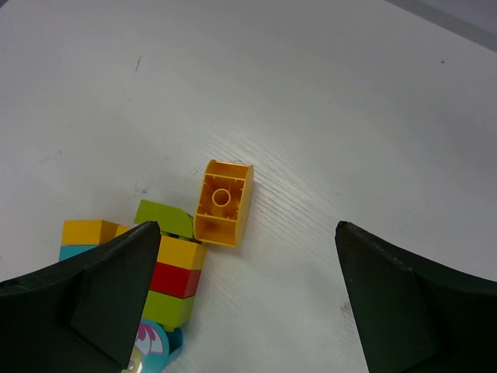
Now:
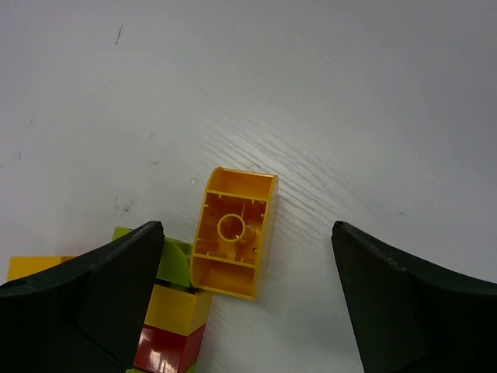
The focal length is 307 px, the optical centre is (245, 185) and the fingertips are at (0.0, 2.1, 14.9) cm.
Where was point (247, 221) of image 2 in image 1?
[231, 193]
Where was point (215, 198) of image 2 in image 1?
[211, 178]
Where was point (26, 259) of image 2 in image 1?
[76, 222]
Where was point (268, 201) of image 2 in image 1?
[245, 181]
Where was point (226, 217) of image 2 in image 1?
[218, 190]
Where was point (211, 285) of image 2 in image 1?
[207, 238]
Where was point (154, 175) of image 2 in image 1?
[165, 167]
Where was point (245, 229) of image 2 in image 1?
[230, 198]
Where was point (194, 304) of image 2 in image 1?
[195, 248]
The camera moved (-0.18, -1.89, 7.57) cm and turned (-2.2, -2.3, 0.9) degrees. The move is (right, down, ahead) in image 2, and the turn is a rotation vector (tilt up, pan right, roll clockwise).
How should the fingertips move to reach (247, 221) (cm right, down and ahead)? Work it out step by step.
In image 1: (231, 193)
Lens distortion: small
With the camera's turn undone = (231, 193) rotated by (2.2, 2.3, -0.9) degrees = (243, 181)
Disparity in y = 181 - 221 = -40 px
Pixels from centre = 181 - 185 = -4 px
Depth = (focal length × move down - pixels from centre × move ahead) / disparity = (307 × (-1.89) - (-4) × 7.57) / (-40) = (-580.23 - (-30.28)) / (-40) = -549.95 / (-40) = 13.7 cm
Right of the camera = (x - centre x) × depth / focal length = (247 - 245) × 13.7 / 307 = 0.1 cm
Down from the camera = (y - centre y) × depth / focal length = (221 - 185) × 13.7 / 307 = 1.6 cm
Offset = (right, down, depth) - fingertips = (0.1, 1.6, 13.7) - (0.0, 2.1, 14.9) = (0.1, -0.5, -1.2) cm
Is that point where the fingertips would close? maybe
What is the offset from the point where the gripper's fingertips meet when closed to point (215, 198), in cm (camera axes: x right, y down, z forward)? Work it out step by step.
In image 1: (211, 178)
Lens distortion: small
With the camera's turn undone = (211, 178) rotated by (2.2, 2.3, -0.9) degrees = (223, 167)
Disparity in y = 167 - 198 = -31 px
Pixels from centre = 167 - 185 = -18 px
Depth = (focal length × move down - pixels from centre × move ahead) / disparity = (307 × (-1.89) - (-18) × 7.57) / (-31) = (-580.23 - (-136.26)) / (-31) = -443.97 / (-31) = 14.3 cm
Right of the camera = (x - centre x) × depth / focal length = (215 - 245) × 14.3 / 307 = -1.4 cm
Down from the camera = (y - centre y) × depth / focal length = (198 - 185) × 14.3 / 307 = 0.6 cm
Offset = (right, down, depth) - fingertips = (-1.4, 0.6, 14.3) - (0.0, 2.1, 14.9) = (-1.4, -1.5, -0.6) cm
Is that point where the fingertips would close? maybe
